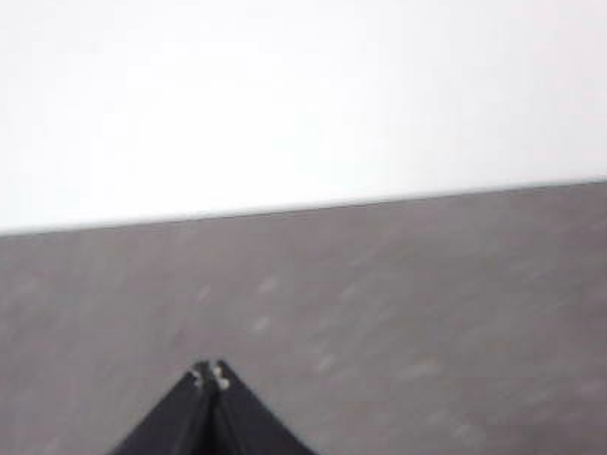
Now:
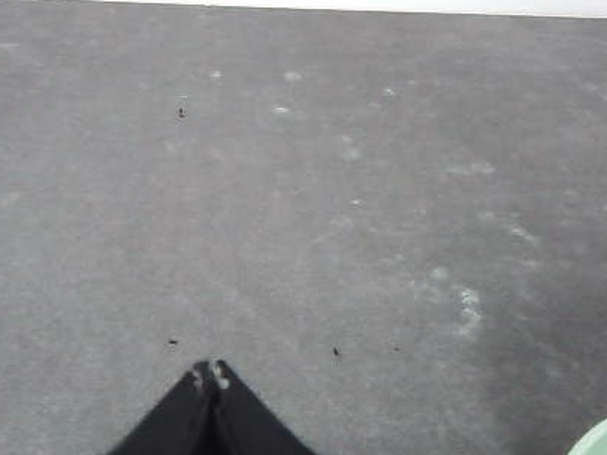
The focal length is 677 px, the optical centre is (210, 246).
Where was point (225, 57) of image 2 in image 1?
[210, 271]
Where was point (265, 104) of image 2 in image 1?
[248, 317]
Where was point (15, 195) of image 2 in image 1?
[52, 446]
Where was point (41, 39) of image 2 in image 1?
[54, 274]
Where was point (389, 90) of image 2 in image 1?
[351, 288]
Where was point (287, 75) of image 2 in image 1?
[265, 283]
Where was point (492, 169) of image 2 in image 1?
[442, 363]
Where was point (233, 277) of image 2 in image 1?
out of view
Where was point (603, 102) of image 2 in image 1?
[532, 276]
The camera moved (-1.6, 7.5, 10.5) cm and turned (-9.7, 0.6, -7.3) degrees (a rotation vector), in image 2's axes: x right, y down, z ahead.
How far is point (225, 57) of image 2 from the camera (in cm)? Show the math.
In image 1: (210, 271)
Lens distortion: small
Corrected for the turn = (210, 271) rotated by (9.7, -0.6, 7.3) degrees = (207, 155)
Parallax in y = 155 − 57 = 98 px
Pixels from centre = 155 − 246 = -91 px
Depth = (focal length × move down − pixels from centre × move ahead) / parallax = (677 × 7.5 − (-91) × 10.5) / 98 = (5077.5 − (-955.5)) / 98 = 6033 / 98 = 61.6 cm
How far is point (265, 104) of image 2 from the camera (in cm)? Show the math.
In image 1: (248, 317)
Lens distortion: small
Corrected for the turn = (248, 317) rotated by (9.7, -0.6, 7.3) degrees = (239, 206)
Parallax in y = 206 − 104 = 102 px
Pixels from centre = 206 − 246 = -40 px
Depth = (focal length × move down − pixels from centre × move ahead) / parallax = (677 × 7.5 − (-40) × 10.5) / 102 = (5077.5 − (-420)) / 102 = 5497.5 / 102 = 53.9 cm
